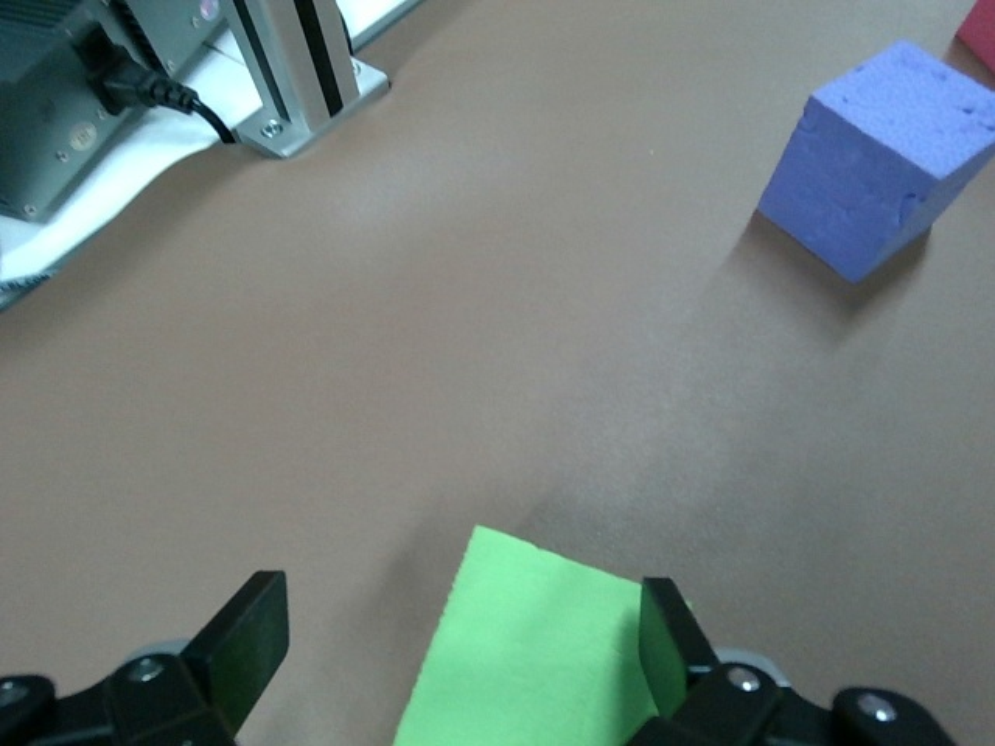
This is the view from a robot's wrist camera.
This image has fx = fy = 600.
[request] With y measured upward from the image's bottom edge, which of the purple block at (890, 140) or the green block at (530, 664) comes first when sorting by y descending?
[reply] the purple block
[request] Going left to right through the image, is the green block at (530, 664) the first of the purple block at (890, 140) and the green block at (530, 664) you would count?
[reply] yes
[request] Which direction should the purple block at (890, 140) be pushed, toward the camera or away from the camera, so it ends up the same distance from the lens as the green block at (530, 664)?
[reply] toward the camera
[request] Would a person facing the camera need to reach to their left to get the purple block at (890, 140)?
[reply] yes
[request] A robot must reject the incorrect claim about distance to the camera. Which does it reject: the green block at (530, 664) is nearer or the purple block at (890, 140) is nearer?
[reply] the purple block is nearer
